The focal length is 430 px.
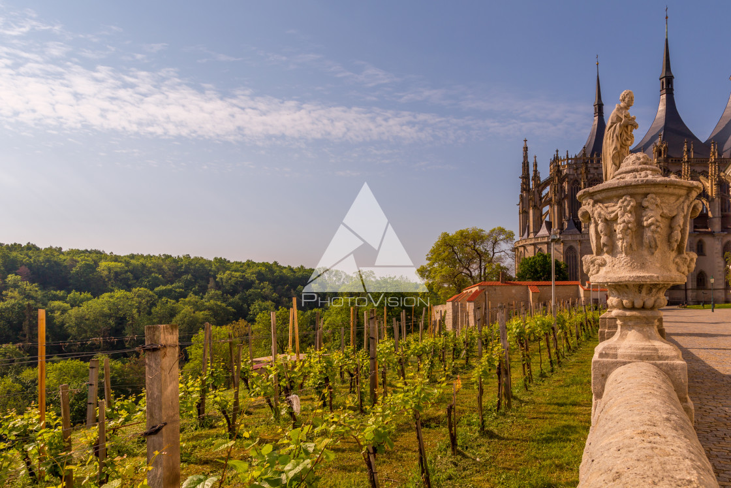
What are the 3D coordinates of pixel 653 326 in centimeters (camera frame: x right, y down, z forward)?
(210, 60, 313)

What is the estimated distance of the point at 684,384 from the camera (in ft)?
9.47

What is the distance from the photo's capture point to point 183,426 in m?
7.63

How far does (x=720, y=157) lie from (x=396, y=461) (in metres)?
57.2

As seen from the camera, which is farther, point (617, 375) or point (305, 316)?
point (305, 316)

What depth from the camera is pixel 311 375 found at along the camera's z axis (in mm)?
7906

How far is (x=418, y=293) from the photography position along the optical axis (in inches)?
1806

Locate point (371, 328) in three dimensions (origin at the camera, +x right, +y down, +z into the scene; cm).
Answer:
(10, 140, 712)

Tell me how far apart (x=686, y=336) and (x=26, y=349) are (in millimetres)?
41484

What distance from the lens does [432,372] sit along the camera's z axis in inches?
465

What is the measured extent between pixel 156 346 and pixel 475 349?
49.2 feet

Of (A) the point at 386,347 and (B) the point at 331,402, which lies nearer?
(B) the point at 331,402

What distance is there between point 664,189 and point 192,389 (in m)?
6.56

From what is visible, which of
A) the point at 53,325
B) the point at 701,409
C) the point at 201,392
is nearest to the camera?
the point at 701,409

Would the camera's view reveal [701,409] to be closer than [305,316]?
Yes

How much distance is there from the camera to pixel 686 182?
312 centimetres

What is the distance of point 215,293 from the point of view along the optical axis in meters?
50.4

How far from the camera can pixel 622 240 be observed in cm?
316

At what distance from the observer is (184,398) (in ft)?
21.6

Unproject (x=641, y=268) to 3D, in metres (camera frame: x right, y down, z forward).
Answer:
(2.02, 0.18, 3.14)

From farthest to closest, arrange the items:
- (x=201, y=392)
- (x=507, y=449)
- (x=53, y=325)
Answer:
(x=53, y=325)
(x=201, y=392)
(x=507, y=449)

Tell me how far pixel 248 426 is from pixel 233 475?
2.69 metres

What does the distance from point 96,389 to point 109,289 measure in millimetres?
40267
